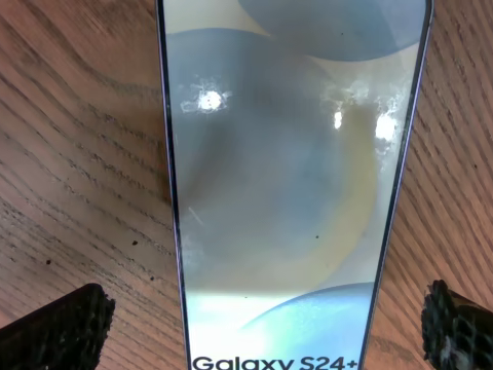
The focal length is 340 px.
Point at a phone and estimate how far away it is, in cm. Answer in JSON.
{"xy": [292, 73], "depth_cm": 9.9}
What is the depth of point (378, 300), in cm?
14.5
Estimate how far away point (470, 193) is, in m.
0.128
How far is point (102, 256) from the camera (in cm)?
12.9
